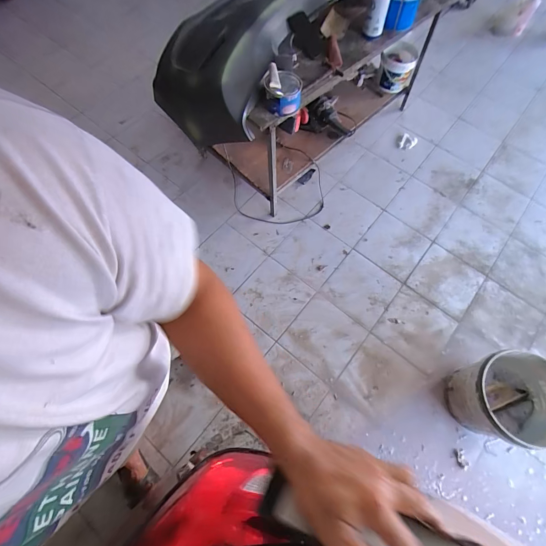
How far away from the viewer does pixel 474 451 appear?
120.6 centimetres

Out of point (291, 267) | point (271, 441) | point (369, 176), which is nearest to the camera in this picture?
point (271, 441)

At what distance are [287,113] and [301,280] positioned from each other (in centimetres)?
73.2

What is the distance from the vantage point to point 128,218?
222 mm

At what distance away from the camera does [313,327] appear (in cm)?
142.0

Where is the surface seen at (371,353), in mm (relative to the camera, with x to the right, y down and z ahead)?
(433, 348, 1366)

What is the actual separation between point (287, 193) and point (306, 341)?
2.693ft

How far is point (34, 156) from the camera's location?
0.510 ft

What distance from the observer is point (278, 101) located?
108.5 centimetres

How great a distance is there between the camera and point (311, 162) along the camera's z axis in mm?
1613

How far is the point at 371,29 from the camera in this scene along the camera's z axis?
4.228 feet

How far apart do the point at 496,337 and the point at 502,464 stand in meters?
0.49

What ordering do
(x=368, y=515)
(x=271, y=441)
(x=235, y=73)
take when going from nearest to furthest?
(x=368, y=515) → (x=271, y=441) → (x=235, y=73)

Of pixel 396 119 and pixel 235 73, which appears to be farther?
pixel 396 119

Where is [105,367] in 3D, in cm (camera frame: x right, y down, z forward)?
(-12.9, 7.2, 25.7)

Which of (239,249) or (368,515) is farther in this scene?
(239,249)

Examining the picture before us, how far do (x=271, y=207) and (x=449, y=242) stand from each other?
36.26 inches

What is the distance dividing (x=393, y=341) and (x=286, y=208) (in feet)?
2.76

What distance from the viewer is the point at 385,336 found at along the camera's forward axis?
1.39m

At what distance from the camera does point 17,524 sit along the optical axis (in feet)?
0.85

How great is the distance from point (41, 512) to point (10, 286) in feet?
0.78

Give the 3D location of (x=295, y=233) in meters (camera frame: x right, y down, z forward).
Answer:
(0.120, -0.203, 1.606)

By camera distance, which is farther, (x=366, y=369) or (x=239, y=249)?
(x=239, y=249)
